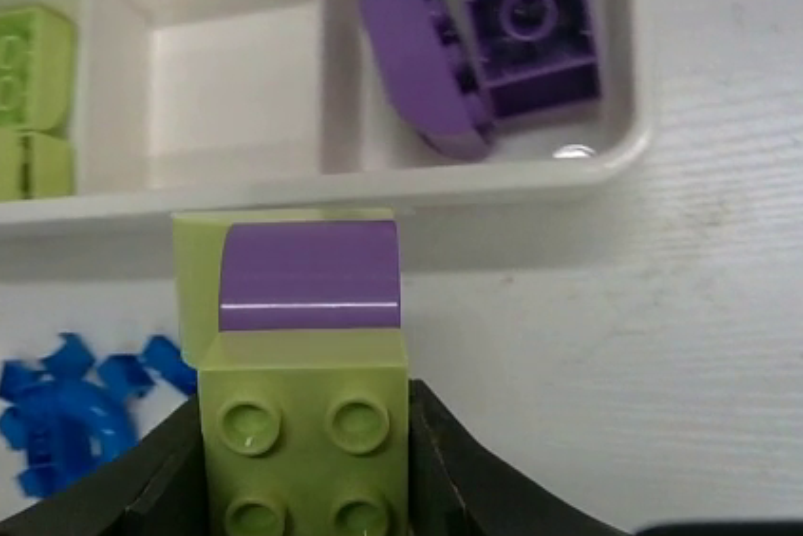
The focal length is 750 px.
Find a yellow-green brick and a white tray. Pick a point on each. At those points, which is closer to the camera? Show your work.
Yellow-green brick: at (304, 407), depth ≈ 11.3 cm
White tray: at (228, 94), depth ≈ 27.4 cm
Depths: 11.3 < 27.4
Closer: yellow-green brick
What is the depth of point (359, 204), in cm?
19.9
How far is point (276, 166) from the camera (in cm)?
26.5
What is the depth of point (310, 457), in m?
0.12
